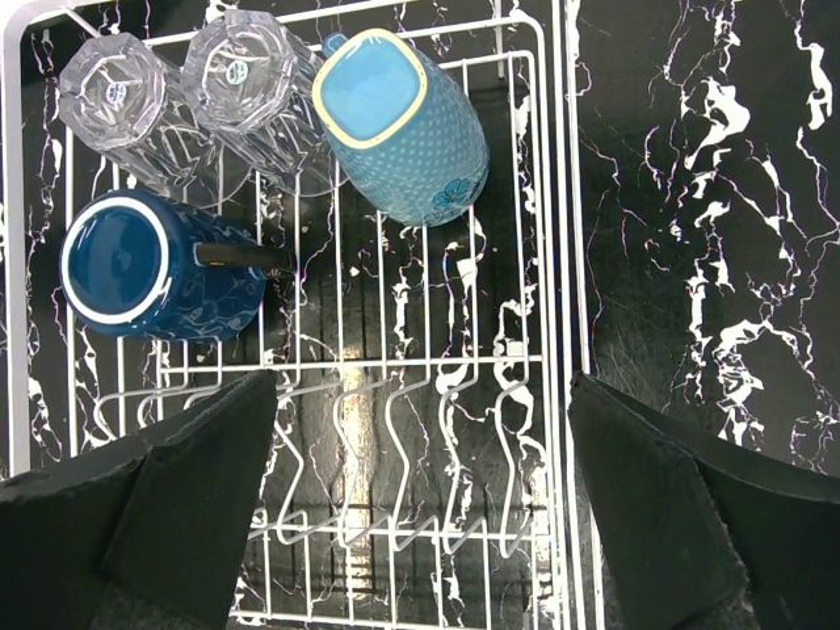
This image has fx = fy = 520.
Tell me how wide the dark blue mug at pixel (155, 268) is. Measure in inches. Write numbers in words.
three inches
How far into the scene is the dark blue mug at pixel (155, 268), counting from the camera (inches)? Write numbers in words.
eleven inches
